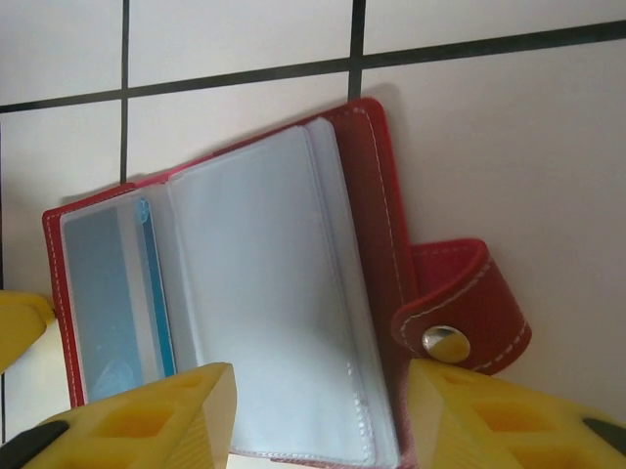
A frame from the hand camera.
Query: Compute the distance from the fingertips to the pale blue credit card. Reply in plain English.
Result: The pale blue credit card is 10.4 centimetres away.
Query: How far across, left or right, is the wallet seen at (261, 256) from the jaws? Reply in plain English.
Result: That's 1.8 centimetres to the left.
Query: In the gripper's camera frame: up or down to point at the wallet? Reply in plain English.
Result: The answer is up.
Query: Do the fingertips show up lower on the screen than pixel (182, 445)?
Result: No.
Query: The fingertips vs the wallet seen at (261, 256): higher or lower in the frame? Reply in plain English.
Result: The fingertips are lower in the frame.
